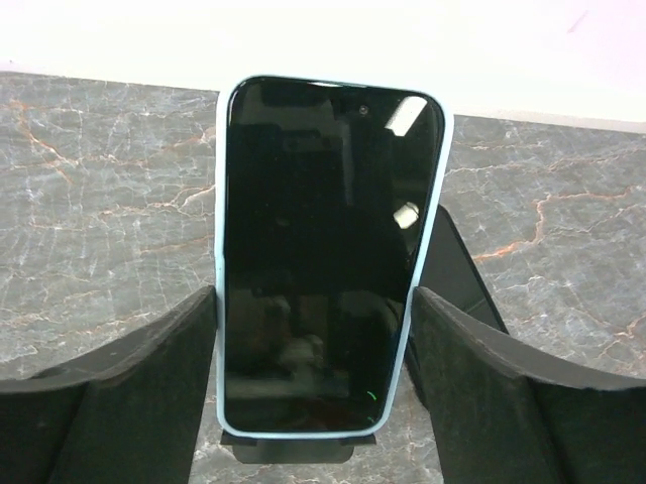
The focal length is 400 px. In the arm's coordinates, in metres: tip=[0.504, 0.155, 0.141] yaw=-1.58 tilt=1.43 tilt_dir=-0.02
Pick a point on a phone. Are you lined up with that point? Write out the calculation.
Phone: pixel (330, 166)
Going straight down, the gripper lands at: (316, 297)
Error right in the image ~ 0.000 m
Error up in the image ~ 0.019 m
Image right, in the arm's axes = (cos(yaw), sin(yaw)) = (cos(-1.58), sin(-1.58)) = (-0.009, -1.000)
Image up, in the arm's axes = (-sin(yaw), cos(yaw)) = (1.000, -0.009)
Move = error right * image right + error up * image up = 0.000 * (-0.009, -1.000) + 0.019 * (1.000, -0.009) = (0.019, 0.000) m
New position = tip + move = (0.504, 0.155) + (0.019, 0.000) = (0.523, 0.155) m
Length of the move = sqrt(0.019**2 + 0.000**2) = 0.019 m
Lined up (within 0.02 m)? 0.019 < 0.02, so yes
